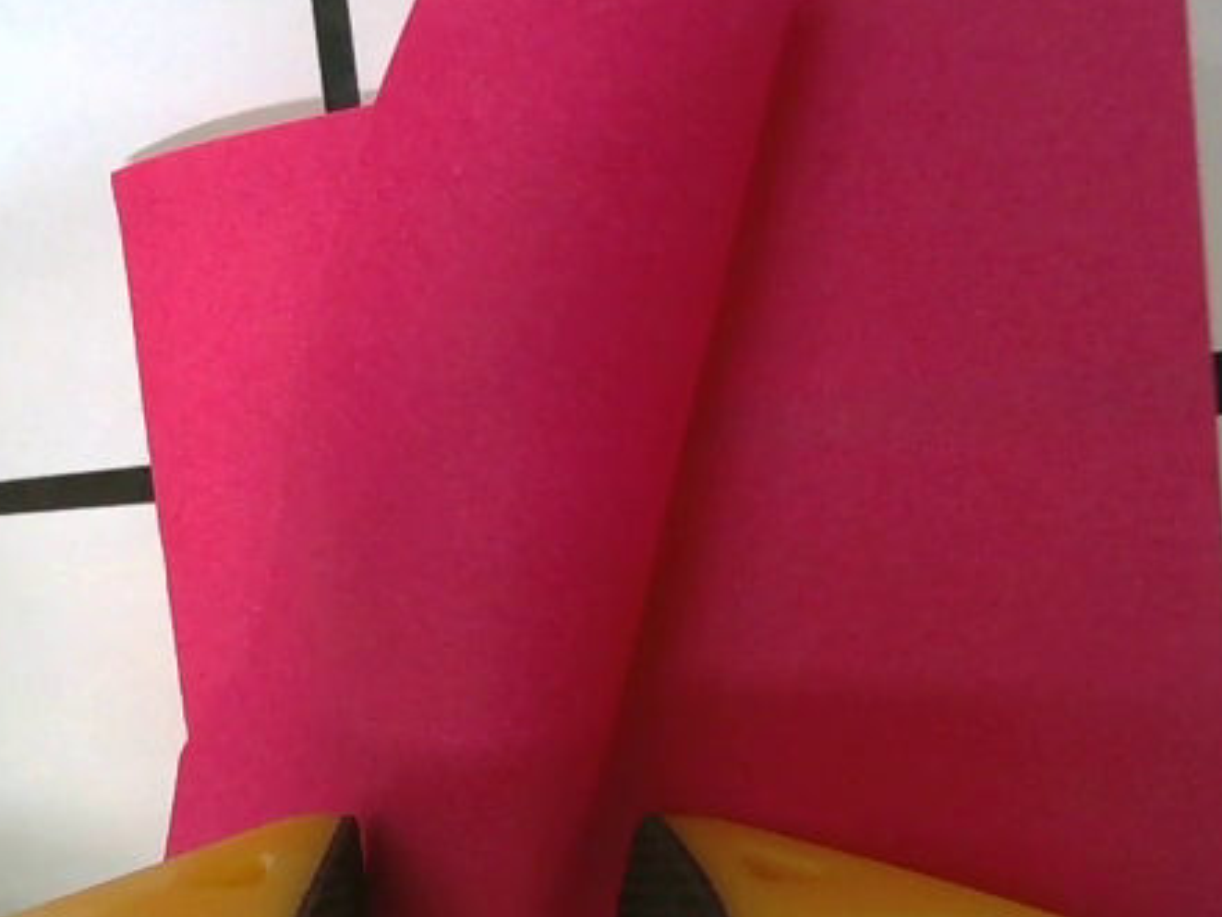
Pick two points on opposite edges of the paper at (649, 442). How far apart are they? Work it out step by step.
Physical size ~ 9.2 cm
Edge pixels: (155, 478), (1208, 402)
Size in pixels = sqrt((1208 - 155)**2 + (478 - 402)**2) = 1056 px
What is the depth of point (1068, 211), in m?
0.071
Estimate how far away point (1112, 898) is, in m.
0.074
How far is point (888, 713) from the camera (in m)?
0.080
